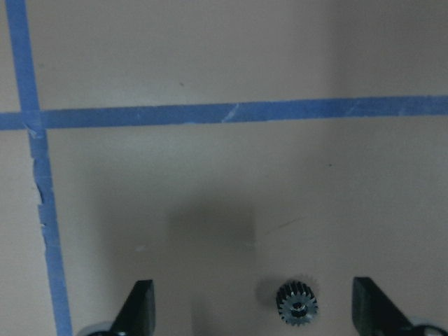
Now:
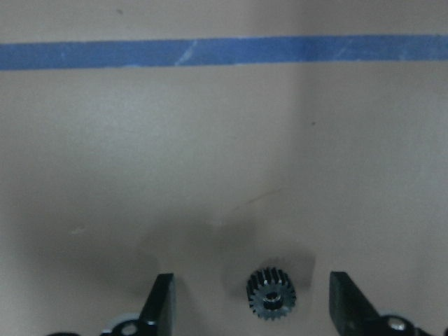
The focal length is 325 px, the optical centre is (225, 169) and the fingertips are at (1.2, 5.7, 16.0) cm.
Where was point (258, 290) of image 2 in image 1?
[286, 300]
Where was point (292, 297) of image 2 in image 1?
[314, 307]
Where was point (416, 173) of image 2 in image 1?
[417, 204]
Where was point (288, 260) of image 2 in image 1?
[311, 276]
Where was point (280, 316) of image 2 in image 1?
[304, 322]
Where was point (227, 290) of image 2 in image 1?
[260, 300]
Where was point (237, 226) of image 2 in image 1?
[268, 247]
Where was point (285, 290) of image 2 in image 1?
[309, 300]
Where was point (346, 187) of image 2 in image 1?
[358, 216]
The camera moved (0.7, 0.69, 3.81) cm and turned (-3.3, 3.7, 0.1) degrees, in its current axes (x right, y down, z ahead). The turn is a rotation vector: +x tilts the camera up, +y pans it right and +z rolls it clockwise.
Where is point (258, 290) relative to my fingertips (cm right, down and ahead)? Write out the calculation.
Match in image 1: (286, 300)
Lens distortion: small
With the camera's turn undone = (286, 300) rotated by (3.3, -3.7, -0.1) degrees = (264, 277)
Disparity in y = 277 - 290 = -13 px
Pixels from centre = 277 - 169 = 108 px
Depth = (focal length × move down - pixels from centre × move ahead) / disparity = (325 × 0.69 - 108 × 3.81) / (-13) = (224.25 - 411.48) / (-13) = -187.23 / (-13) = 14.4 cm
Right of the camera = (x - centre x) × depth / focal length = (258 - 225) × 14.4 / 325 = 1.5 cm
Down from the camera = (y - centre y) × depth / focal length = (290 - 169) × 14.4 / 325 = 5.4 cm
From the fingertips = (right, down, depth) - fingertips = (1.5, 5.4, 14.4) - (1.2, 5.7, 16.0) = (0.3, -0.3, -1.6) cm
Between the fingers? yes
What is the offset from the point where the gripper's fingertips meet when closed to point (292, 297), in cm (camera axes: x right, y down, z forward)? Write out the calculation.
Match in image 1: (314, 307)
Lens distortion: small
With the camera's turn undone = (314, 307) rotated by (3.3, -3.7, -0.1) degrees = (290, 283)
Disparity in y = 283 - 297 = -14 px
Pixels from centre = 283 - 169 = 114 px
Depth = (focal length × move down - pixels from centre × move ahead) / disparity = (325 × 0.69 - 114 × 3.81) / (-14) = (224.25 - 434.34) / (-14) = -210.09 / (-14) = 15.0 cm
Right of the camera = (x - centre x) × depth / focal length = (292 - 225) × 15.0 / 325 = 3.1 cm
Down from the camera = (y - centre y) × depth / focal length = (297 - 169) × 15.0 / 325 = 5.9 cm
From the fingertips = (right, down, depth) - fingertips = (3.1, 5.9, 15.0) - (1.2, 5.7, 16.0) = (1.9, 0.2, -1.0) cm
Between the fingers? yes
